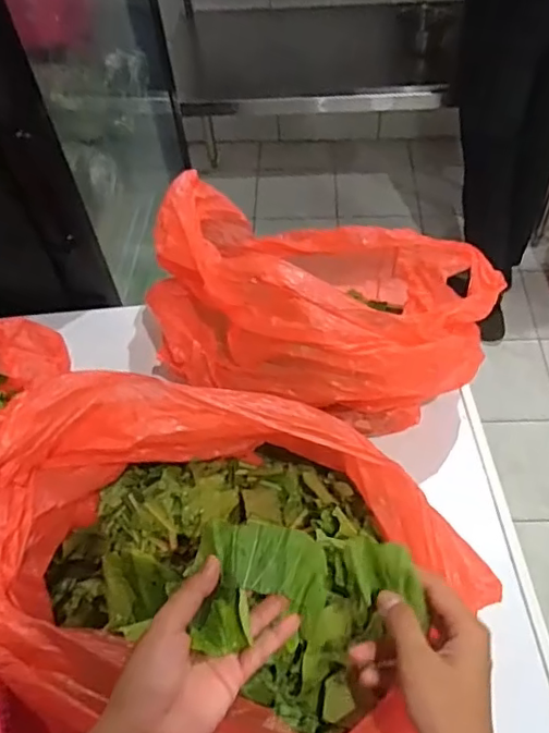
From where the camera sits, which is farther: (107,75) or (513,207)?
(513,207)

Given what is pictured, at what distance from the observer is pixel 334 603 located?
47.1cm

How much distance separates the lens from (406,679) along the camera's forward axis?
0.349m

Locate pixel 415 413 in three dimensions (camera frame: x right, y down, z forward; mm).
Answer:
(157, 53, 675)

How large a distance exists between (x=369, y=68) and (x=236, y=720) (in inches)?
82.31

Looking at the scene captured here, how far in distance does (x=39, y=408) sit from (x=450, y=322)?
0.377m

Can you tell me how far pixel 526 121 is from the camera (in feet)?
5.056

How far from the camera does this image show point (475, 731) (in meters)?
0.339

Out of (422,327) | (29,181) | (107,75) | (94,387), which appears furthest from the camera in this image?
(107,75)

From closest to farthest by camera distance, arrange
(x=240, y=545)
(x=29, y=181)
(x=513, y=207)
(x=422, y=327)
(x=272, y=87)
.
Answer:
(x=240, y=545), (x=422, y=327), (x=29, y=181), (x=513, y=207), (x=272, y=87)

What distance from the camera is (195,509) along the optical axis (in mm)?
617

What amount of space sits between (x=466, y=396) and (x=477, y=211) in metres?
1.135

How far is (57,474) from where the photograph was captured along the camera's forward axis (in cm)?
54.8

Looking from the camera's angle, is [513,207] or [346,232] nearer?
[346,232]

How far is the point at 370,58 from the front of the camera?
2074mm

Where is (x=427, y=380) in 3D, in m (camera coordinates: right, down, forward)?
(0.152, 0.015, 0.601)

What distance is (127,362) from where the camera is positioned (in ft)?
2.657

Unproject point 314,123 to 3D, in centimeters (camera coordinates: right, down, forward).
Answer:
(17.0, -98.8, 261.5)

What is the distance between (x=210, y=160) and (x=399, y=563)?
248.6 centimetres

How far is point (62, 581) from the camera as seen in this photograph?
58.2 cm

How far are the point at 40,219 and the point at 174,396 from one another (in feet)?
1.094

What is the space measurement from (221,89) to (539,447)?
1.597 meters

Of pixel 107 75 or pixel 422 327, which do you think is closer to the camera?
pixel 422 327
